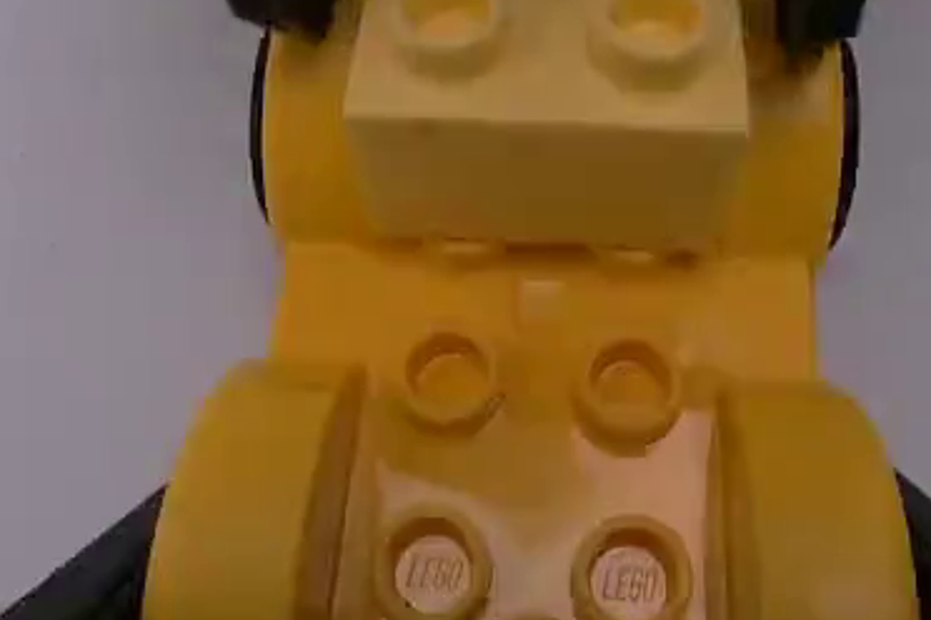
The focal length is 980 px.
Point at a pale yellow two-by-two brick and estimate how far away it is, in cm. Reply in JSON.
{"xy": [549, 161], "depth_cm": 8.5}
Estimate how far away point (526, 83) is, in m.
0.083
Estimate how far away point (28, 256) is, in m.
0.118
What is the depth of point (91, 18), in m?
0.135
